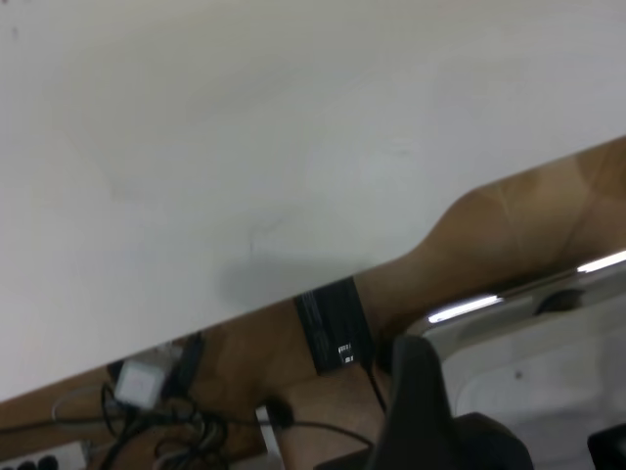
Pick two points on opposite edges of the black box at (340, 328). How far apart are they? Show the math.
Physical size ~ 15.5 cm
Opposite edges: (306, 339), (366, 320)
Size in pixels = sqrt((366 - 306)**2 + (339 - 320)**2) = 63 px
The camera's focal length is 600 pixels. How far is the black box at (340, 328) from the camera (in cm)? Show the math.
Depth = focal length * physical size / size in pixels = 600 * 15.5 / 63 = 147.6 cm
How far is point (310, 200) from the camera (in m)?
0.374
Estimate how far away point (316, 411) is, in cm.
147.7
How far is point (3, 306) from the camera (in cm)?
37.1
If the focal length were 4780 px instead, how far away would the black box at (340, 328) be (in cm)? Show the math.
Depth = focal length * physical size / size in pixels = 4780 * 15.5 / 63 = 1176.0 cm
